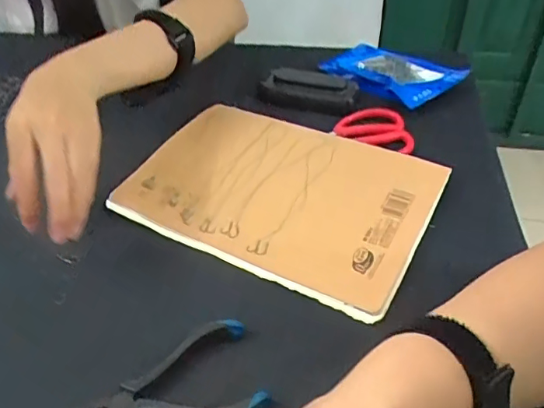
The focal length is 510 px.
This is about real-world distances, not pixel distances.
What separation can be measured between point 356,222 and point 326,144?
0.368 ft

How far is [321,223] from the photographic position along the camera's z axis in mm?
432

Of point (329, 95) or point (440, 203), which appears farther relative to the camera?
point (329, 95)

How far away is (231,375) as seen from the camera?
33.7cm

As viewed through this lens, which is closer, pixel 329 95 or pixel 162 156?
pixel 162 156

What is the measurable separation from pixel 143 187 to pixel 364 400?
0.321 meters

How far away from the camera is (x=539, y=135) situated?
70.47 inches

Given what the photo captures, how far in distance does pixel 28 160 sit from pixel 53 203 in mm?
36

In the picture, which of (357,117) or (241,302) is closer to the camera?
(241,302)

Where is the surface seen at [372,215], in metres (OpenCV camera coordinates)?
(0.085, 0.009, 0.433)

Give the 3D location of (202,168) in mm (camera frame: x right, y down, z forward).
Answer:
(-66, -33, 485)

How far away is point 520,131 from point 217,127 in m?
1.565

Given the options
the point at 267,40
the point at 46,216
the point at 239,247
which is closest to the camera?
the point at 46,216

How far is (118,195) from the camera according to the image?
464 millimetres

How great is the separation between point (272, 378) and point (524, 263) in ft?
0.572

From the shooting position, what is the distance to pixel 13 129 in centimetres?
38.0

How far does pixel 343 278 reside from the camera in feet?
1.290

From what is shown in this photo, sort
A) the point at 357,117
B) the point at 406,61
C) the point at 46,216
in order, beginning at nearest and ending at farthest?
the point at 46,216 < the point at 357,117 < the point at 406,61

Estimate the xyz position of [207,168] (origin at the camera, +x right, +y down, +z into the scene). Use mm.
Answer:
(-61, -33, 486)

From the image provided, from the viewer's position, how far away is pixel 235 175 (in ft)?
1.562

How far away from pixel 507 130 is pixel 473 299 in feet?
5.518

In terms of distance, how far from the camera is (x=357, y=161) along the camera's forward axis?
0.486 metres

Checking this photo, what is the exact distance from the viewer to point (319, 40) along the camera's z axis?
1877 mm
